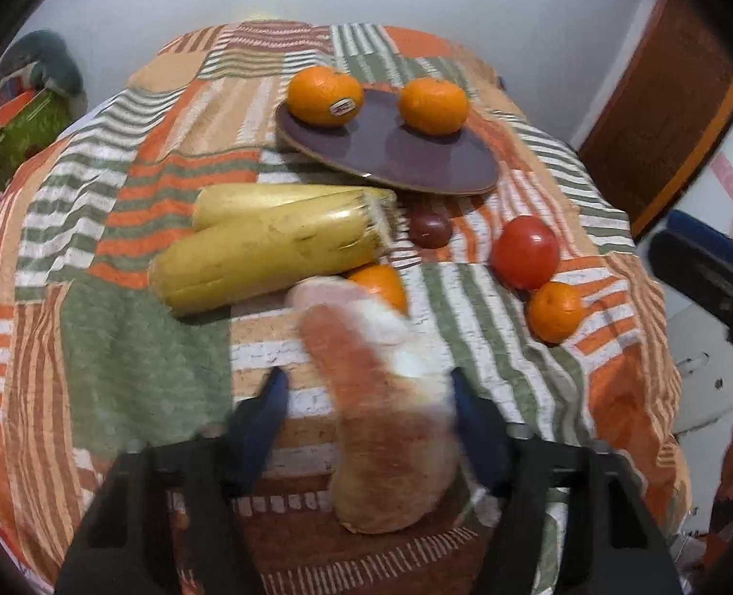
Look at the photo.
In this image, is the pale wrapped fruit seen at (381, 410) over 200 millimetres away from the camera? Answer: No
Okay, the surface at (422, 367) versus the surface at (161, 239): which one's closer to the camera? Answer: The surface at (422, 367) is the nearer one.
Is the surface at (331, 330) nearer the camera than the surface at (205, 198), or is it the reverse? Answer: The nearer one is the surface at (331, 330).
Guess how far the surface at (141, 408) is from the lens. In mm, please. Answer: The depth is 94 millimetres.
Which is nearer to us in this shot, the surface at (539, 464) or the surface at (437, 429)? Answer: The surface at (539, 464) is closer to the camera.
